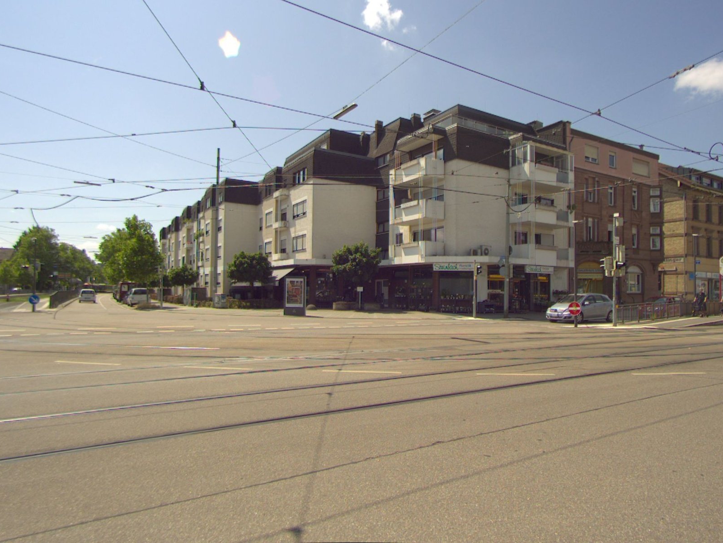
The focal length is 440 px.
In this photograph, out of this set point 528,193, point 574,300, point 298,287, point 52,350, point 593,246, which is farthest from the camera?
point 593,246

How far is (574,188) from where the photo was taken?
123 feet

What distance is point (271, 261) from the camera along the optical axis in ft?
116

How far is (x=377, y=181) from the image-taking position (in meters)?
38.1

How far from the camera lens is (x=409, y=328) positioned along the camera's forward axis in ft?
55.5

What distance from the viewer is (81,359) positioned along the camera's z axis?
893cm

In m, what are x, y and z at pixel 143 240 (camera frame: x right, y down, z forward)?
(-18.08, -2.48, 36.59)

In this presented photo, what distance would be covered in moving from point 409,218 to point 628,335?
1934 centimetres

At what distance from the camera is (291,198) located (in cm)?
3904

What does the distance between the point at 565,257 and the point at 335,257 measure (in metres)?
17.3

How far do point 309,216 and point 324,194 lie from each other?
2.23 metres

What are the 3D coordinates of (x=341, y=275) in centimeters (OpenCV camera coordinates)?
(-168, 32, 3700)

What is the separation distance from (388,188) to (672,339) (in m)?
25.3

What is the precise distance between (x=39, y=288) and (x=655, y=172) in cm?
5759

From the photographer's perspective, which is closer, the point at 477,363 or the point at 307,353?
the point at 477,363

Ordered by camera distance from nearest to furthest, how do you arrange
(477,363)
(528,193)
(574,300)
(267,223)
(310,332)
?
(477,363), (310,332), (574,300), (528,193), (267,223)

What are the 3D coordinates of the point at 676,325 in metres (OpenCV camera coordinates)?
(13.96, 2.31, 19.94)

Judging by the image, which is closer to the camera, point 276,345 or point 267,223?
point 276,345

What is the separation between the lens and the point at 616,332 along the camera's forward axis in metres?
16.1

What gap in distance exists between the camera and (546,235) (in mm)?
35482

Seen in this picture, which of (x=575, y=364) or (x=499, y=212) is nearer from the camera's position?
(x=575, y=364)

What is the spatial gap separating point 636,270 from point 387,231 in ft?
81.9

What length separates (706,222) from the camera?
50.2 m
